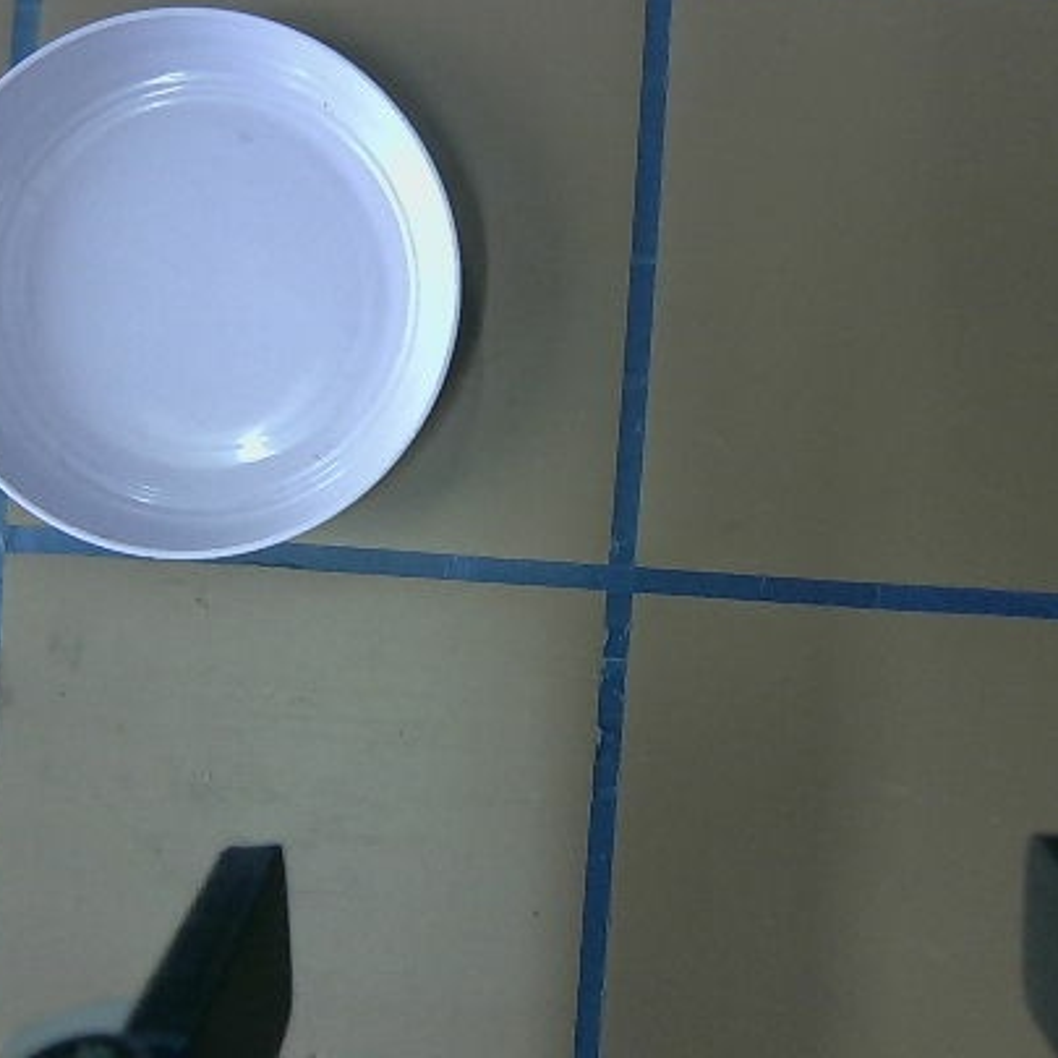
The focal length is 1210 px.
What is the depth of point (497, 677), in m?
0.458
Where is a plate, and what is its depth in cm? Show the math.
Pixel: (189, 249)
Edges: (185, 9), (185, 557)
Size in the image = 557 - 9 = 548 px
Actual size ≈ 19.7 cm
Distance from the camera = focal length * actual size / size in the image = 1210 * 19.7 / 548 = 43.5 cm
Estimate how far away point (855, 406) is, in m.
0.457
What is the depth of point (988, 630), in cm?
45.7
